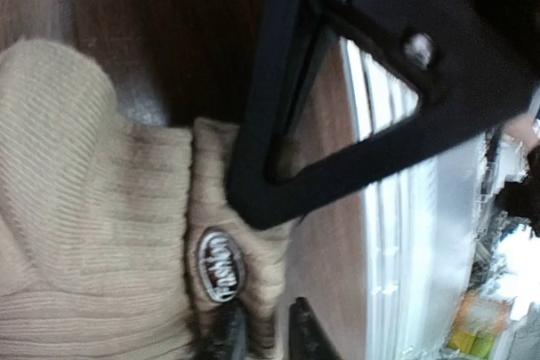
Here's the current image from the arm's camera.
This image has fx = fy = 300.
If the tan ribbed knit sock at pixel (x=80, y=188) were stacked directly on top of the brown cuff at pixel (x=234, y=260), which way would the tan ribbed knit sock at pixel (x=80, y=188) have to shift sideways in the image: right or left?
right

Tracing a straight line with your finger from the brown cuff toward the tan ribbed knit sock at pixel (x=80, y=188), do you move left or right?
left

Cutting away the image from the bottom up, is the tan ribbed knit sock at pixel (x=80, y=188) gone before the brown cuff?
no

